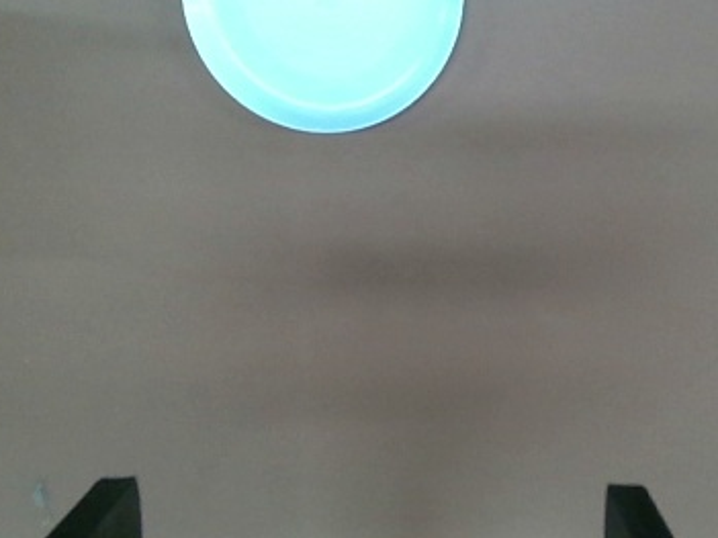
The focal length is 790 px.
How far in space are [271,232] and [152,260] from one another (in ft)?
0.304

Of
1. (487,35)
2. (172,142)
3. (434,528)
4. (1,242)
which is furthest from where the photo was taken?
(434,528)

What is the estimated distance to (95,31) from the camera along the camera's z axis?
1.820 feet

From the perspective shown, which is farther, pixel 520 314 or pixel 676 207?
pixel 520 314

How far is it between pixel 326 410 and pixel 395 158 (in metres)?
0.211

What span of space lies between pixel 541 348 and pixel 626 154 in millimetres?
163

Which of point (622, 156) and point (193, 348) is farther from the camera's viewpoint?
point (193, 348)

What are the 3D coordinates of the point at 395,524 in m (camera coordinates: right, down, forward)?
(0.032, 0.212, 0.674)

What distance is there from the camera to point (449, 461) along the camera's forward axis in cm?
64.9

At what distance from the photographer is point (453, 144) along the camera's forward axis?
1.838 ft

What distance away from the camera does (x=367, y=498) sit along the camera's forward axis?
2.187 feet

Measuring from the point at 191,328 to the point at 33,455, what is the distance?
0.178 m

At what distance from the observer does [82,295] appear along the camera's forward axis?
2.045 ft

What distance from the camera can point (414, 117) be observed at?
1.826 ft

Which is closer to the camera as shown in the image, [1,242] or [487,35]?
[487,35]

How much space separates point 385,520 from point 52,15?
0.465 m

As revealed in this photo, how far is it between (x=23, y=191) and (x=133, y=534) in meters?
0.496

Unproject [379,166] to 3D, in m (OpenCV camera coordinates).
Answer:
(0.016, -0.074, 0.571)

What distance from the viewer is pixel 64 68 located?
565mm

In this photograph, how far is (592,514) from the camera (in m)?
0.657

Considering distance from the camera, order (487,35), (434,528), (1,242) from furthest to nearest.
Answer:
(434,528) > (1,242) > (487,35)

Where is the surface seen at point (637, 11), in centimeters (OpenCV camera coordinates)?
(19.1, -17.7, 51.8)

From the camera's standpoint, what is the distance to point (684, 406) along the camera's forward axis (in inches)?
24.29
